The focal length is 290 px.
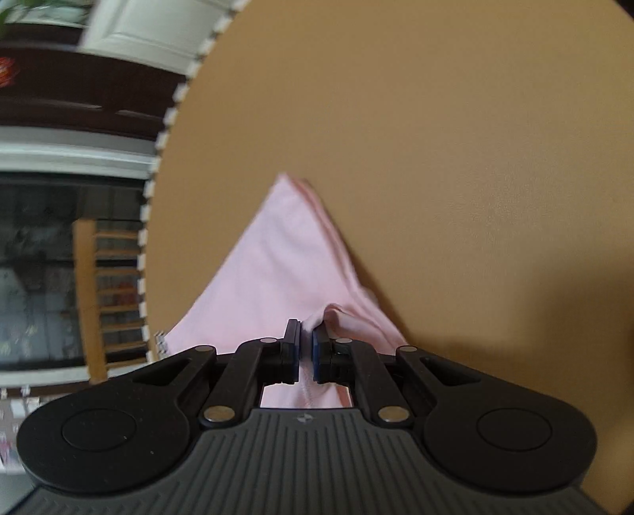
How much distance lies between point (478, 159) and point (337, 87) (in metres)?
0.11

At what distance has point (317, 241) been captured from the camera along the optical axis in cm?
17.3

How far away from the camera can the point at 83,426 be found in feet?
0.14

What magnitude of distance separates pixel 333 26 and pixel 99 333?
0.82 metres

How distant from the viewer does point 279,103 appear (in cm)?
20.9

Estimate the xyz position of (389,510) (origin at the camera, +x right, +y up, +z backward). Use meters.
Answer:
(0.012, -0.038, -0.032)

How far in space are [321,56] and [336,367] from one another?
205mm

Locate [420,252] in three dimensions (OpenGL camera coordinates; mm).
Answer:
(55, 6, -139)

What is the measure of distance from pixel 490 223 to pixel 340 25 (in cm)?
17.7

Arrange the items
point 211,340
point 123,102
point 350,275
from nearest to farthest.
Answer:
1. point 350,275
2. point 211,340
3. point 123,102

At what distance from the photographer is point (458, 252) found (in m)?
0.12

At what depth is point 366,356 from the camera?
0.09m

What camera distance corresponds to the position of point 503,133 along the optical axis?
106 mm

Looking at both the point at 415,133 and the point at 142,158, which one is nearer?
the point at 415,133

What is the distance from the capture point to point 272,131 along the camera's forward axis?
213 mm

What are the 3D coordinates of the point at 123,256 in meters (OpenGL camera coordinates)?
(-1.190, 0.047, -1.615)

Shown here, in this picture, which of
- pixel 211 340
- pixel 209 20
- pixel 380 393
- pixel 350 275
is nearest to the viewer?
pixel 380 393

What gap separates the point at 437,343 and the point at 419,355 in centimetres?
5.5

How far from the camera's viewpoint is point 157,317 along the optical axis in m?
0.41

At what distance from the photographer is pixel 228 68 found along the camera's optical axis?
0.882ft

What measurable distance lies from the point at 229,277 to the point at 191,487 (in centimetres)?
21.6

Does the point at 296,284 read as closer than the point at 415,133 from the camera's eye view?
No

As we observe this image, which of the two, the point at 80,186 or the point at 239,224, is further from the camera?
the point at 80,186
